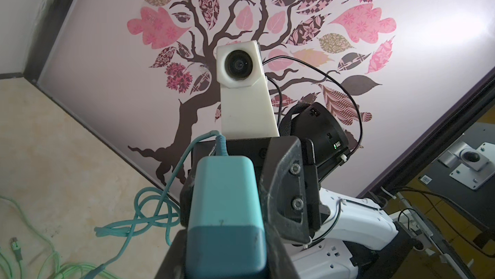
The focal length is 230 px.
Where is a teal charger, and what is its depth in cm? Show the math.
Location: (224, 260)
Edges: (187, 237), (264, 237)
Apparent size = 264 - 187 = 77 px
Actual size ≈ 2.6 cm
Depth = focal length * actual size / apparent size = 230 * 2.6 / 77 = 7.8 cm
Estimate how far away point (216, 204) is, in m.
0.085
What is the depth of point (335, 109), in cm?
62.8
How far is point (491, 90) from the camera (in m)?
0.540
